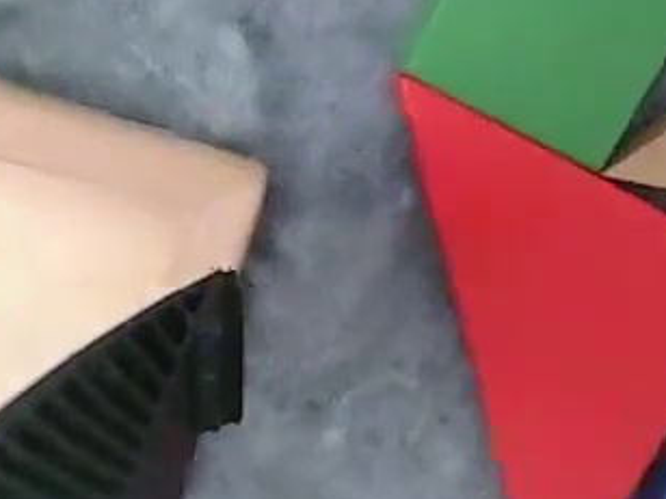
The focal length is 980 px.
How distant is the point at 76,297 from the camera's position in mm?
155

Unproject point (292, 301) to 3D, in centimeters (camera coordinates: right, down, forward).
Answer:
(-0.7, 0.8, 16.2)

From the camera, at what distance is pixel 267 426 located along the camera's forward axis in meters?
0.168

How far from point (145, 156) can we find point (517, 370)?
68 mm

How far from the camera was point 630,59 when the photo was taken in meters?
0.152

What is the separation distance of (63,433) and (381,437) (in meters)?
0.085

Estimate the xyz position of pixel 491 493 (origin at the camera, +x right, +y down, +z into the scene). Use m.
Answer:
(0.027, 0.042, 0.178)

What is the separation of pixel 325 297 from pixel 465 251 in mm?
24

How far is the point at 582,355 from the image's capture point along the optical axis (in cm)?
16.3

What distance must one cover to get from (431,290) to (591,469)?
39 millimetres

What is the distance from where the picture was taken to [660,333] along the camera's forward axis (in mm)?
163

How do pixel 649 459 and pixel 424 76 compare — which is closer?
pixel 424 76

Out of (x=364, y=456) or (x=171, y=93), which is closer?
(x=171, y=93)

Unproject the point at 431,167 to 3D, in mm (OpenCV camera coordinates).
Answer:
(15, -13, 151)

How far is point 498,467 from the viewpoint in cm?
17.6

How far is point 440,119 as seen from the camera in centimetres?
14.9

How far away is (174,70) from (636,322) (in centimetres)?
8.3

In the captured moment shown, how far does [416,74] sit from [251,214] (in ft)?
0.108

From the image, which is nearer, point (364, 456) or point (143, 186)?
point (143, 186)

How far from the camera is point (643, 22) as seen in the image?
0.151m

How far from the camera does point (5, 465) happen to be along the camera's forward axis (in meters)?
0.089
